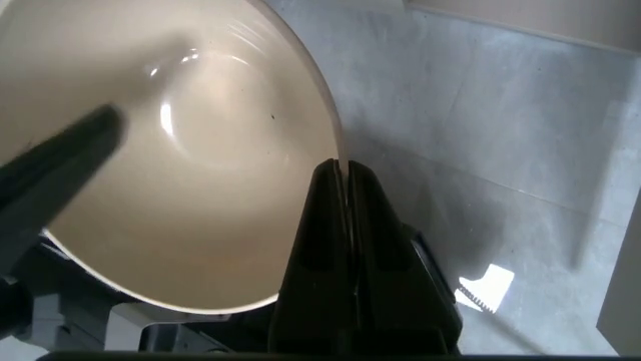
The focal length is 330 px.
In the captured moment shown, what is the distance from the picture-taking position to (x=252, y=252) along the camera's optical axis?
0.165 metres

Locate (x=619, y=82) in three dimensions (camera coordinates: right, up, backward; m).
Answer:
(0.521, 0.168, -0.564)

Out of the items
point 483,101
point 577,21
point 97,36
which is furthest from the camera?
point 483,101

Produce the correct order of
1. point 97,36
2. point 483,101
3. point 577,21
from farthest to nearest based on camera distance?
point 483,101, point 577,21, point 97,36

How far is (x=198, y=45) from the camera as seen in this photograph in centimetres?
16.0

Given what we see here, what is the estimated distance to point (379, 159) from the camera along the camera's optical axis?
73.3 cm

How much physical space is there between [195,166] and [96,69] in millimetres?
65

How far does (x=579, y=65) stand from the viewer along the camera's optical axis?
1.905 feet

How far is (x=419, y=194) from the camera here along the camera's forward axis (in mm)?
712

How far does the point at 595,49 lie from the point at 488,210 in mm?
336

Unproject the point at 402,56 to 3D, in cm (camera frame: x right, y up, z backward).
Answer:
(17.4, 25.9, -68.6)

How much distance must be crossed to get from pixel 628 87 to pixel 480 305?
48.8 centimetres

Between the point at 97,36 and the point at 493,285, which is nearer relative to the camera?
the point at 97,36

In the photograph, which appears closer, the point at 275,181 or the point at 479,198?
the point at 275,181

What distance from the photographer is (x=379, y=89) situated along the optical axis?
713 mm

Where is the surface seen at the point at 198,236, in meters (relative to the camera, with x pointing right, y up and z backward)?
(-0.065, -0.030, -0.175)

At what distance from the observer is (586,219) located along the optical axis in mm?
610

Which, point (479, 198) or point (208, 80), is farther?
point (479, 198)

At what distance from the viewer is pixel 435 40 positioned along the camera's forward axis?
660 mm

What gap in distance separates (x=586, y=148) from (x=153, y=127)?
2.346 ft

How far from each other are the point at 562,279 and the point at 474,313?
0.602 ft

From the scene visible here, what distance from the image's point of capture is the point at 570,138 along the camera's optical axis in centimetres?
60.1

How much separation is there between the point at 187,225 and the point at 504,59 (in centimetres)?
66.5
